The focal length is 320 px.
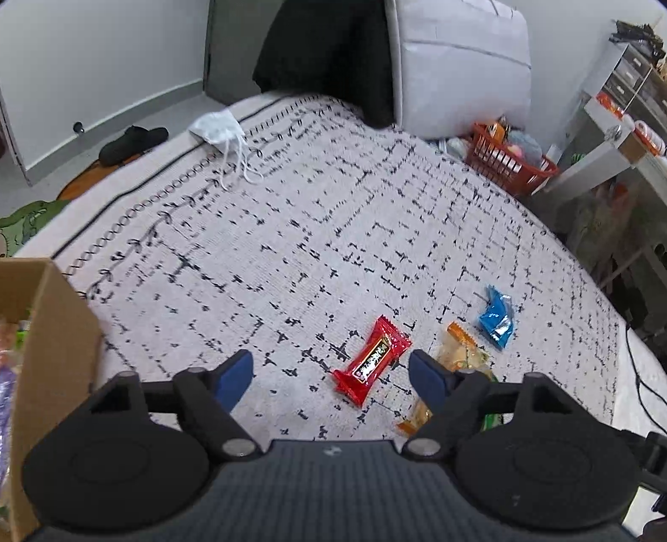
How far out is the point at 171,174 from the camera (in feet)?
1.038

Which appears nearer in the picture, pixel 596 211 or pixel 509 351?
pixel 509 351

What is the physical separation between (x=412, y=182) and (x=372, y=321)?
0.210 metres

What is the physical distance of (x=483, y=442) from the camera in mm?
57

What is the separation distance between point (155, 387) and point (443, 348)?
230mm

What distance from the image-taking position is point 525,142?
47.3 cm

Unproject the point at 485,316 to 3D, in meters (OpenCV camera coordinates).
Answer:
(0.147, 0.043, 0.279)

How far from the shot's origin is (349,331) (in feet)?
0.856

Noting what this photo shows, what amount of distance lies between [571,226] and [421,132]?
535mm

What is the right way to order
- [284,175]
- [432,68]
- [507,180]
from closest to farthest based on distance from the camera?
1. [284,175]
2. [432,68]
3. [507,180]

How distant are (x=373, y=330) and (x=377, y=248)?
0.095 metres

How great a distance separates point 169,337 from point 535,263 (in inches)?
17.06

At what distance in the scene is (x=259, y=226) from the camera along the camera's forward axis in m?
0.299

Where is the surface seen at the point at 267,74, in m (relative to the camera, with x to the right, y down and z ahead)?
(-0.104, -0.315, 0.428)

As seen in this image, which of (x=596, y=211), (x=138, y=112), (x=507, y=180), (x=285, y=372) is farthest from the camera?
(x=138, y=112)

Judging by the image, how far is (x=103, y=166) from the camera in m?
0.881

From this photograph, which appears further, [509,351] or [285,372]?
[509,351]

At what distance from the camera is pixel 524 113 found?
0.528 meters

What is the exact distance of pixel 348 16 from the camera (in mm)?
340

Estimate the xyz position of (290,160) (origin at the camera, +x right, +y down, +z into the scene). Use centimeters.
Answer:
(-5.1, -13.4, 36.5)

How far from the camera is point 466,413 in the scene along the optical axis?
0.077 metres

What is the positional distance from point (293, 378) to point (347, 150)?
0.948 feet

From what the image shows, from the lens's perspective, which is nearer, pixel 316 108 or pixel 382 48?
pixel 382 48
